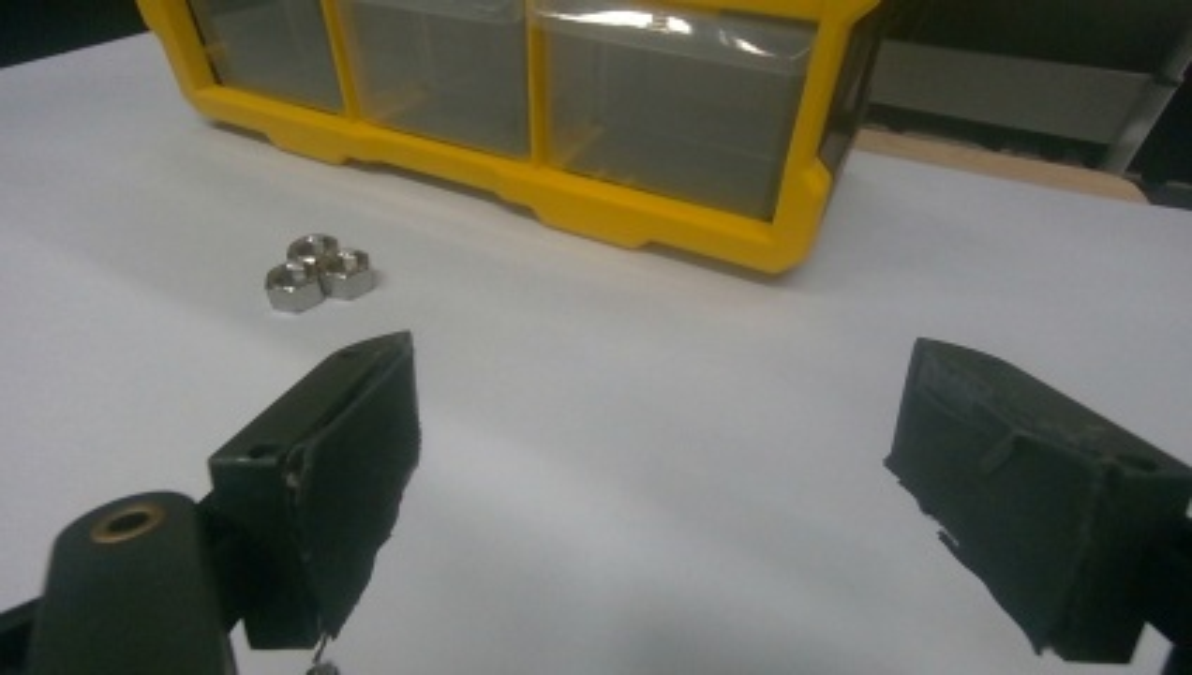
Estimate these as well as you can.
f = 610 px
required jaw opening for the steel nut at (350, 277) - 2 cm.
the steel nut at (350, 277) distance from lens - 26 cm.
